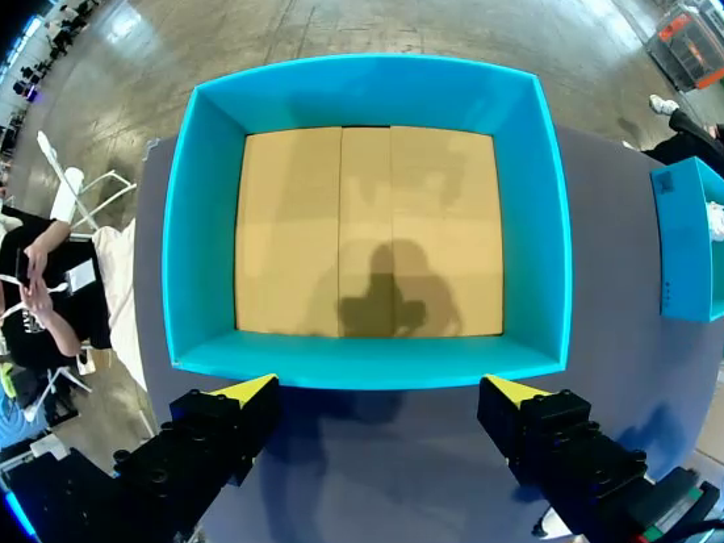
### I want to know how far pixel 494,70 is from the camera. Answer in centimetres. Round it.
20 cm

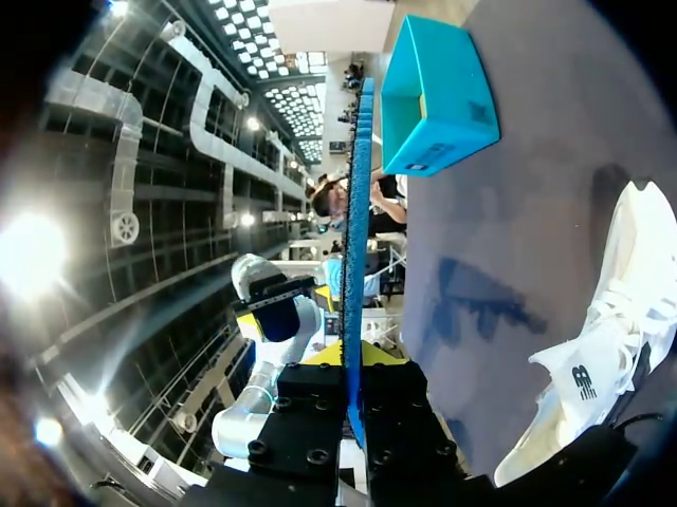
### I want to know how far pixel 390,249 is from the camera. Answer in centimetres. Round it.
275 cm

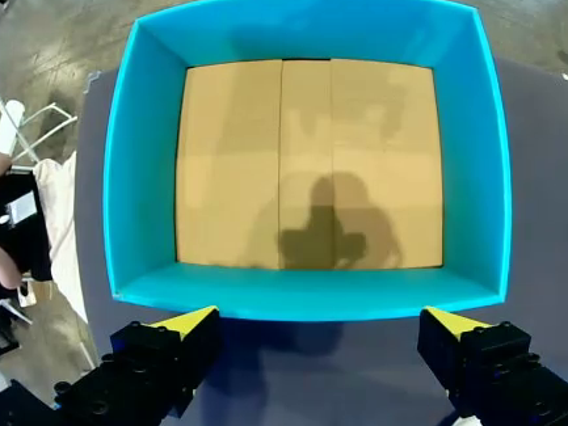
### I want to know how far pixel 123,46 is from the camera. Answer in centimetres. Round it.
123 cm

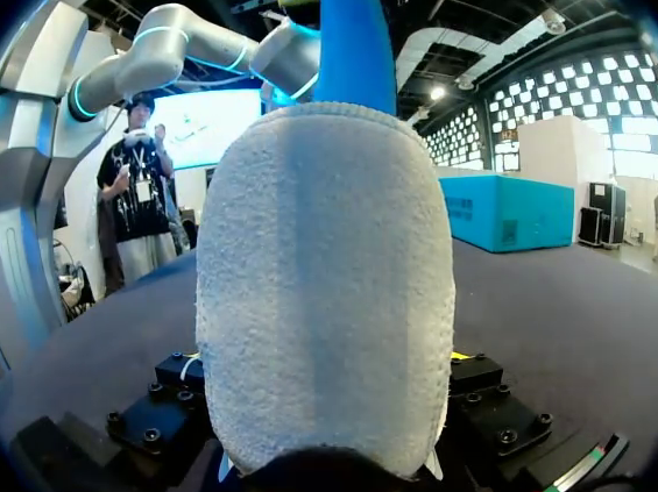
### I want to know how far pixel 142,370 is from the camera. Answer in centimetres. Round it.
13 cm

